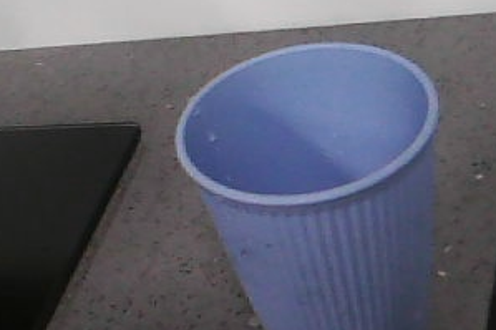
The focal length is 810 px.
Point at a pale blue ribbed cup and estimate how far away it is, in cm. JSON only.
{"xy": [306, 146], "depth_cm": 29.9}
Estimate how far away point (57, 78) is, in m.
0.529
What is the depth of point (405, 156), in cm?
22.5
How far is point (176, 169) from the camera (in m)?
0.422
